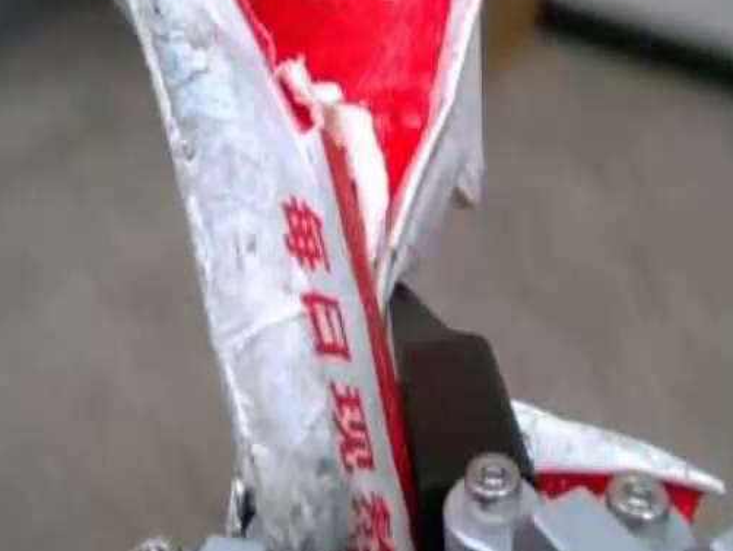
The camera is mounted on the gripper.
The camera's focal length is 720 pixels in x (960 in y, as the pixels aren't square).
The surface at (701, 132) lies at roughly 70.4 cm from the camera.
From where the picture was taken, the surface at (551, 89) is about 74.9 cm away.
The surface at (76, 513) appears at a camera distance of 39.4 cm.
Measured from the camera, the surface at (120, 418) is 43.9 cm away.
Between the surface at (640, 332) and the surface at (570, 143), the more distant from the lens is the surface at (570, 143).
Seen from the camera, the surface at (517, 211) lies at a depth of 60.3 cm.
The direct distance between the surface at (551, 89) and the surface at (570, 143) works out to 9.0 cm.
